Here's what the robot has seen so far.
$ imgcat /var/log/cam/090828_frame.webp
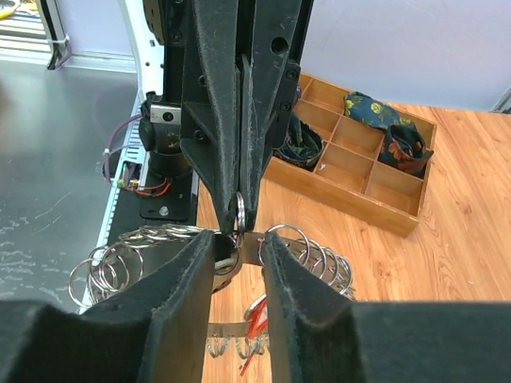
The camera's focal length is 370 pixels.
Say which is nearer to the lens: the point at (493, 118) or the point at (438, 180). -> The point at (438, 180) is closer to the camera.
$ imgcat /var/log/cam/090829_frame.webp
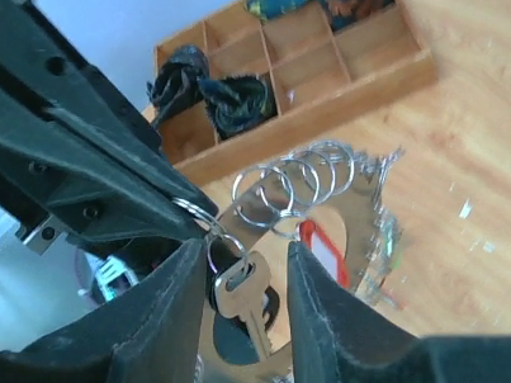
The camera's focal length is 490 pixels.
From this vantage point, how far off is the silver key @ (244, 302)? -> The camera is 18.6cm from the silver key @ (244, 302).
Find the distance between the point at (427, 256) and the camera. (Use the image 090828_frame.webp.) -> About 56.2cm from the camera.
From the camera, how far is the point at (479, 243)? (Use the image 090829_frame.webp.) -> Close to 43.4cm.
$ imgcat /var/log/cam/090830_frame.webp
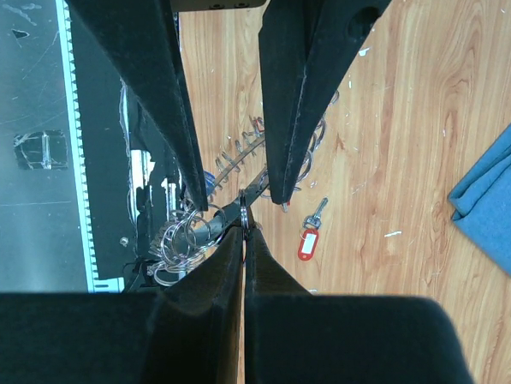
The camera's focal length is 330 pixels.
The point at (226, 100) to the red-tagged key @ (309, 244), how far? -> Roughly 22.3cm in a straight line.
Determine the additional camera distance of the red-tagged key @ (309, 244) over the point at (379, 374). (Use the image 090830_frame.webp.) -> Something like 43.6cm.
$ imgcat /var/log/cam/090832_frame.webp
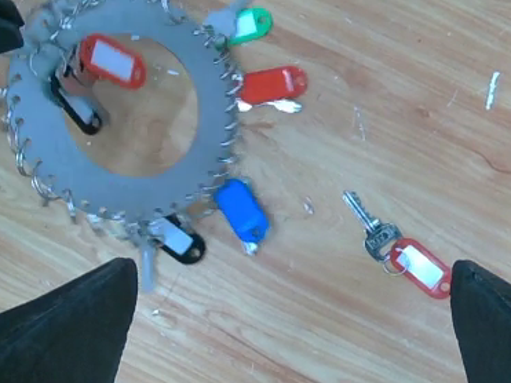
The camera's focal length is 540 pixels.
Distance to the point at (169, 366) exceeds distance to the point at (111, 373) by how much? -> That's about 23.4cm.
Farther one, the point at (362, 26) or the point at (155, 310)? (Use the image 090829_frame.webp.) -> The point at (362, 26) is farther.
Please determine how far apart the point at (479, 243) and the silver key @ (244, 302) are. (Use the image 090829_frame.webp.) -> Close to 32.2cm.
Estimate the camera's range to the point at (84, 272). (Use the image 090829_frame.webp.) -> Roughly 65.5cm from the viewpoint.
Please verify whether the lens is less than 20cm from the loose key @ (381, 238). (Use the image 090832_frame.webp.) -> No.
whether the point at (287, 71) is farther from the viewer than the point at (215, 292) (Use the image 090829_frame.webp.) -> Yes.
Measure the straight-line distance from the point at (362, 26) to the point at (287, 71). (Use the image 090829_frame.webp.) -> Roughly 10.4cm.
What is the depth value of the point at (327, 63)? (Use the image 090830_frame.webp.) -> Close to 9.1cm.
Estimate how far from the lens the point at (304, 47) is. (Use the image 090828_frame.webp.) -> Roughly 77.0cm.
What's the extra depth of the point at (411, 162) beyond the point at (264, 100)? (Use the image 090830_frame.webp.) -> by 31.8cm
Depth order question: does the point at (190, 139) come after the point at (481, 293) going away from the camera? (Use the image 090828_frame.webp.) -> No.
